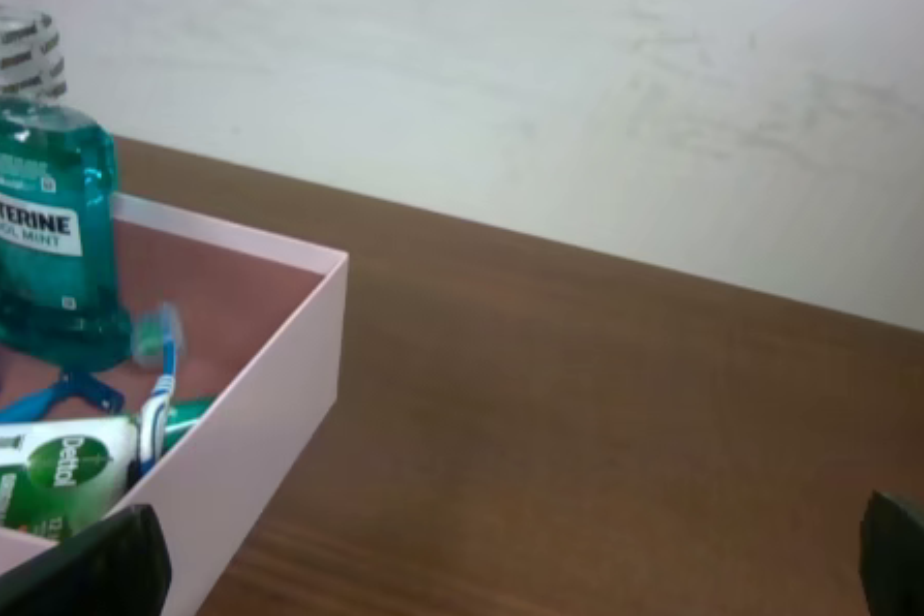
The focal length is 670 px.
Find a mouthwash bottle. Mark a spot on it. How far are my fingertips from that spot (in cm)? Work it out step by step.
Where the fingertips would meet: at (486, 542), depth ≈ 9.5 cm
Mouthwash bottle: at (32, 149), depth ≈ 29.1 cm
Forward = object depth − fingertip depth = 29.1 − 9.5 = 19.6 cm
Right of the fingertips ≈ -20.0 cm
Down from the fingertips ≈ -9.9 cm
Straight-line distance = √(forward² + right² + down²) = √(19.6² + (-20.0)² + (-9.9)²) = 29.7 cm
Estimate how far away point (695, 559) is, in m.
0.326
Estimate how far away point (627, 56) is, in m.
0.547
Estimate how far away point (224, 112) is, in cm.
63.0
